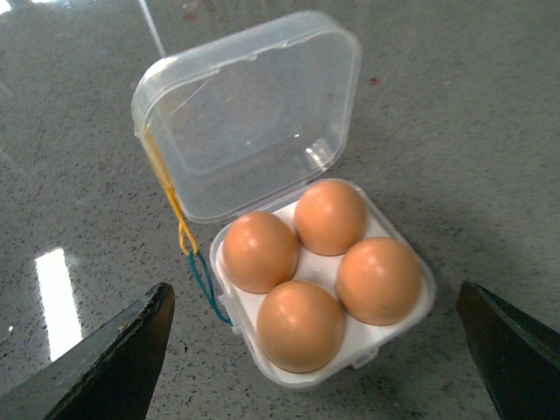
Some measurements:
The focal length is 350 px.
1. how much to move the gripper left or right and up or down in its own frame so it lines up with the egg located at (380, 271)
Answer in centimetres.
You'd move 4 cm to the right and 3 cm down.
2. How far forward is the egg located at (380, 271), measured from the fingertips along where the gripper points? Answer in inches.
It's 2 in.
